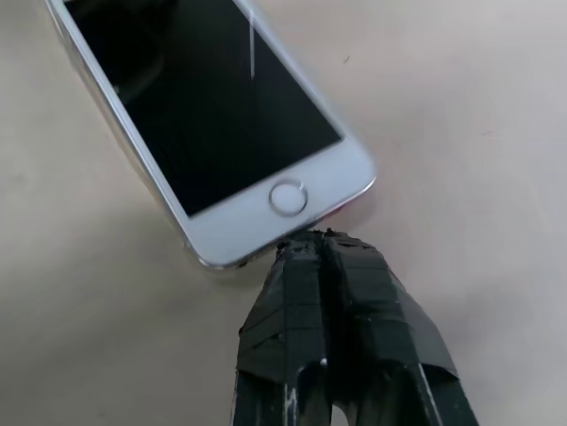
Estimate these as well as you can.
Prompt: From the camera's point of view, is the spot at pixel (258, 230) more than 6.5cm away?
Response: yes

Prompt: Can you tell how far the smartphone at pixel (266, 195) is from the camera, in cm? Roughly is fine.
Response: 10cm

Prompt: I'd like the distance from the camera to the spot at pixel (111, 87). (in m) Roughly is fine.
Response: 0.11m

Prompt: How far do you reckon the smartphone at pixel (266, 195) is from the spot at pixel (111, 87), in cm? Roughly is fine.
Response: 6cm

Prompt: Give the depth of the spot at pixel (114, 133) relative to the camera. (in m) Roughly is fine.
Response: 0.11m

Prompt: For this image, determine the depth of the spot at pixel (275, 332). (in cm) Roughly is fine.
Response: 6cm

